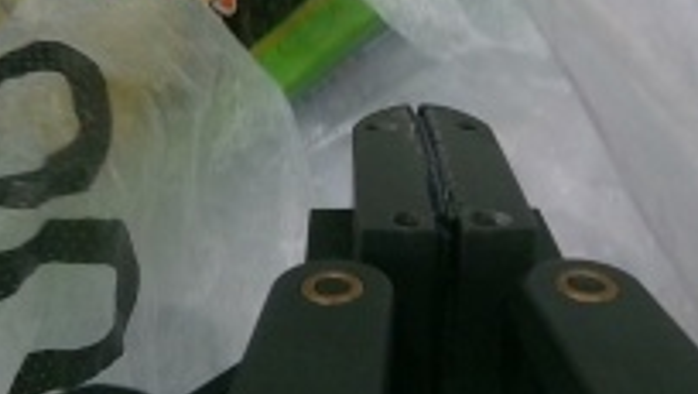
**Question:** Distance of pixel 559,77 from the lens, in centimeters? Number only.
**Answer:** 14.6

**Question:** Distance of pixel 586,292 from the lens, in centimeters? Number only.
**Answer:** 7.2

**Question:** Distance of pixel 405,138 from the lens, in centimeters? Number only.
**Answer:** 10.3

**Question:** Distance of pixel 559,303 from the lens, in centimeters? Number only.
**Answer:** 7.0

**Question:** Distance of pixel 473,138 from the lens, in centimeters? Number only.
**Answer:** 10.2

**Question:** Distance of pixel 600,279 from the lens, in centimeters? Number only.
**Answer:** 7.4

